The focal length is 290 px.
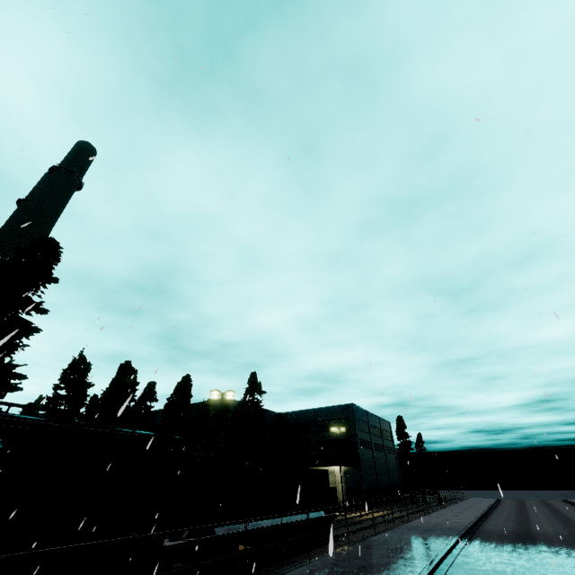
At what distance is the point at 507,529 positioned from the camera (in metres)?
25.3

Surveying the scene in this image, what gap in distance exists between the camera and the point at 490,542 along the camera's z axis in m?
20.2

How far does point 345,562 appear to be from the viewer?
14.3m

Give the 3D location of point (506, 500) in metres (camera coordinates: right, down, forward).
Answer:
(45.63, 44.51, 59.97)

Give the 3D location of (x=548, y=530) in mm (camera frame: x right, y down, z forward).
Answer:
(22369, 20829, 24641)

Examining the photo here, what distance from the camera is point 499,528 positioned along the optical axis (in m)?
25.8

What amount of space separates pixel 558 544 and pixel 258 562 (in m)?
20.5

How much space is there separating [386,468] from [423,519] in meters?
31.2

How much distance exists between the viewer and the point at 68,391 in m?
36.4

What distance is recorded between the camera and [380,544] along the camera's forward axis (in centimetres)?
1855

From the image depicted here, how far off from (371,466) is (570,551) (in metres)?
37.6

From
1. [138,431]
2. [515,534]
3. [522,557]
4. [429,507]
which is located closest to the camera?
[138,431]

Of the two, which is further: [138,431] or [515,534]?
[515,534]

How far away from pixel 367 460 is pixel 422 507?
9.89m

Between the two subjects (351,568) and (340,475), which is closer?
(351,568)

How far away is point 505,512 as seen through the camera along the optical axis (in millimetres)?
38562

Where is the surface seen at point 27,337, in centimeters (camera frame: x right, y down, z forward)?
(-1621, 311, 1792)

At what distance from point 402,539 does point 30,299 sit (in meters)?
29.0

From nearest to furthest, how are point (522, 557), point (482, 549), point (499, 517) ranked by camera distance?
point (522, 557), point (482, 549), point (499, 517)

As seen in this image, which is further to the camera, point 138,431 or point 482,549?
point 482,549

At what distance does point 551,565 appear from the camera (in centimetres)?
1459

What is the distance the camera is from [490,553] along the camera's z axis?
17.0 meters

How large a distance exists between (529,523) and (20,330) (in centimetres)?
4654
